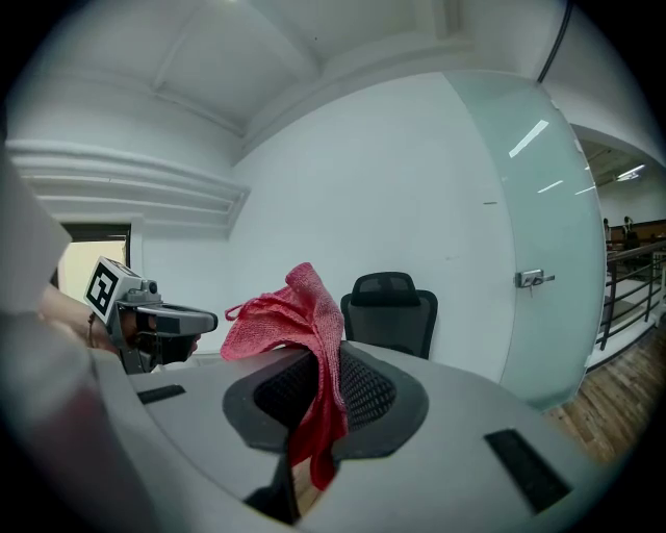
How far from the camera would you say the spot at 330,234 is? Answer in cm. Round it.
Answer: The camera is 106 centimeters from the spot at 330,234.
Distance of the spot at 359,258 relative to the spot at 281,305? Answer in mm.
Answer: The distance is about 899 millimeters.
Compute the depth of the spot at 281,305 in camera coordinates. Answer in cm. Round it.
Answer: Approximately 11 centimeters.
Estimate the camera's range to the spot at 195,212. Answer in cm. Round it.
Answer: Looks like 135 centimeters.
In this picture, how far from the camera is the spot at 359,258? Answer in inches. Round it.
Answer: The camera is 39 inches from the spot at 359,258.
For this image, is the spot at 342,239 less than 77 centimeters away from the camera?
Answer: nope
